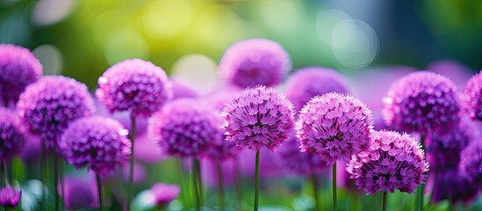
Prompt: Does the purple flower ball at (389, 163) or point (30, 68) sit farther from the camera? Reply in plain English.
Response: Of the purple flower ball at (389, 163) and point (30, 68), the more remote from the camera is point (30, 68).

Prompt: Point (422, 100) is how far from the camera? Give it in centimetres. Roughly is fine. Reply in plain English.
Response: In this image, the depth of point (422, 100) is roughly 129 centimetres.

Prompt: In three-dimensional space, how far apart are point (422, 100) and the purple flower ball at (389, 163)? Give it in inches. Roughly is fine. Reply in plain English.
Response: A string stretched from point (422, 100) to the purple flower ball at (389, 163) would measure 7 inches.

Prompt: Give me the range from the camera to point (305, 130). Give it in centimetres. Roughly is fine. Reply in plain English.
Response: Point (305, 130) has a depth from the camera of 116 centimetres.

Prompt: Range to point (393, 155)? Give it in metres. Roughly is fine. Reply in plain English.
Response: The distance from the camera to point (393, 155) is 1.15 metres.

